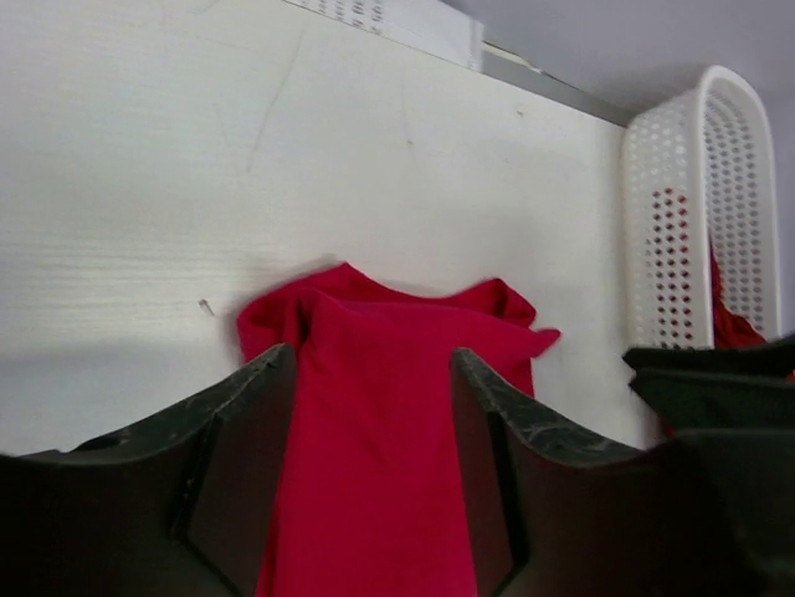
1. Up or down in the image: which way must the cloth at [368, 522] move to reach the basket at [699, 183]?
up
2. In the wrist camera image, does the cloth at [368, 522] need to be moved right or left to be at the basket at [699, 183]?
right
3. Suppose the cloth at [368, 522] doesn't move. Would the basket at [699, 183] have to travel farther from the camera or closer to the camera to reach it?
closer
